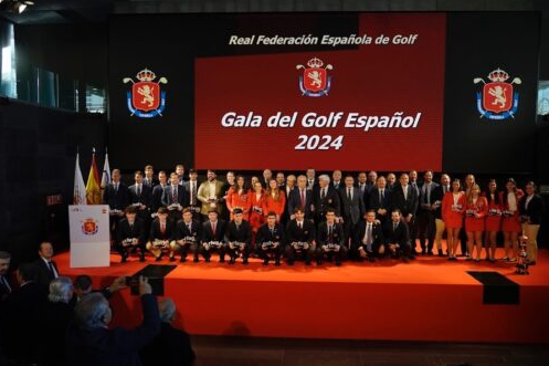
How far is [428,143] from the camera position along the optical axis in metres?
10.3

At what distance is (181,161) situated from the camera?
35.4 ft

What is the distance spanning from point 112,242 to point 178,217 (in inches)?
64.8

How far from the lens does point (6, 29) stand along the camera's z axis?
12.9 meters

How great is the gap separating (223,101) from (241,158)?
1.42m

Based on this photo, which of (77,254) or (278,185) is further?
(278,185)

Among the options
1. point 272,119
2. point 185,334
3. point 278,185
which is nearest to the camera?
point 185,334

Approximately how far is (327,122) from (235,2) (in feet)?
12.7

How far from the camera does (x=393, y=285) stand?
6452 mm

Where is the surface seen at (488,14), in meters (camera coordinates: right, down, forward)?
(4.86, -3.80, 10.08)

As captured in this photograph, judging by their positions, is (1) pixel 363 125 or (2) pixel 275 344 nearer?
(2) pixel 275 344

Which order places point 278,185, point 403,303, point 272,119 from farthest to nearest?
1. point 272,119
2. point 278,185
3. point 403,303

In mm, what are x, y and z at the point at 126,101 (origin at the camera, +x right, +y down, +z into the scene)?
(-3525, -1947, 10725)

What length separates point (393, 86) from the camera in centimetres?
1034

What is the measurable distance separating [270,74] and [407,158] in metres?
3.78

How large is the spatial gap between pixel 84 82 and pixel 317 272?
9.63 meters

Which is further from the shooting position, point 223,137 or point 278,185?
point 223,137

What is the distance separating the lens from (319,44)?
10396 millimetres

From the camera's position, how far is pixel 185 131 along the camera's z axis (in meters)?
10.7

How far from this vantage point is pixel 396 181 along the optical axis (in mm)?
9288

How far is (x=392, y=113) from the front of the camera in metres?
10.4

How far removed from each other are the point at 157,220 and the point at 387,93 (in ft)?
19.4

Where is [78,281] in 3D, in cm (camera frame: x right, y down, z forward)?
(-181, 91, 417)
